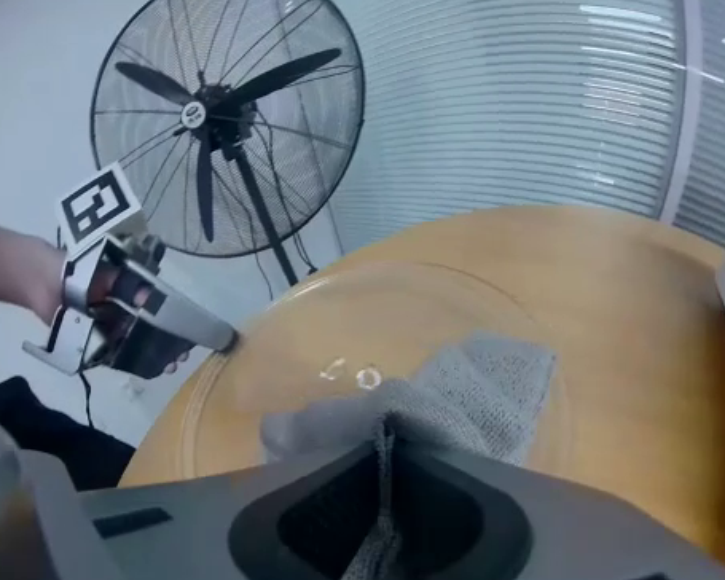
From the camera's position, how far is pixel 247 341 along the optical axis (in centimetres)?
20.6

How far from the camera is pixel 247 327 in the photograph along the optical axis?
22.1cm

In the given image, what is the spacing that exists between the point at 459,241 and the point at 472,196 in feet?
1.390

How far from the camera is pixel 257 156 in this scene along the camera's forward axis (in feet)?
2.119

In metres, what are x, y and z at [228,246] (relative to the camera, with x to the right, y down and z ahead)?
(-0.396, -0.136, 0.679)

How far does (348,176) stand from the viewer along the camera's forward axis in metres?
0.878

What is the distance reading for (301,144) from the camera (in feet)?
1.935

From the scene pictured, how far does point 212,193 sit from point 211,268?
1.265 ft

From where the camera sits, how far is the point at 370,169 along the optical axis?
799mm

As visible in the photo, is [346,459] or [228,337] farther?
[228,337]

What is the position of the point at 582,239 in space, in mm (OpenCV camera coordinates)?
(276, -74, 236)

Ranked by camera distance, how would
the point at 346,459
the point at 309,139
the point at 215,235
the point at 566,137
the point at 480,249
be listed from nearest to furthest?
the point at 346,459, the point at 480,249, the point at 566,137, the point at 309,139, the point at 215,235

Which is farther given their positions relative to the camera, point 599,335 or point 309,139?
point 309,139

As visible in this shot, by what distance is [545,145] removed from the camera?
41.9cm

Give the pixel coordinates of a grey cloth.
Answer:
(488, 386)

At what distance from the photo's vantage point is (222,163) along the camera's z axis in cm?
59.2

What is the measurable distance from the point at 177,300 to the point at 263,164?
0.642 metres

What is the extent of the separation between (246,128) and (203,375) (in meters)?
0.657
